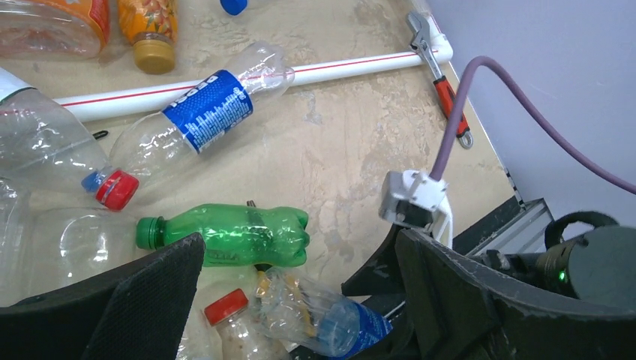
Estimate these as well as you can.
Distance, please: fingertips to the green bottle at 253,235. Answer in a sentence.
It measures 17.4 centimeters.
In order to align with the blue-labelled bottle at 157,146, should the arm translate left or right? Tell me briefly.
Left, I think.
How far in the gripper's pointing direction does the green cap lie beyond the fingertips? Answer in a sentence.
That'd be 7.9 centimeters.
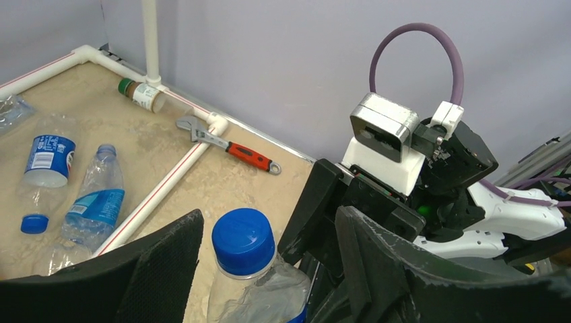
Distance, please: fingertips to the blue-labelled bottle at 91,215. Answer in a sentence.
It measures 44.1 centimeters.
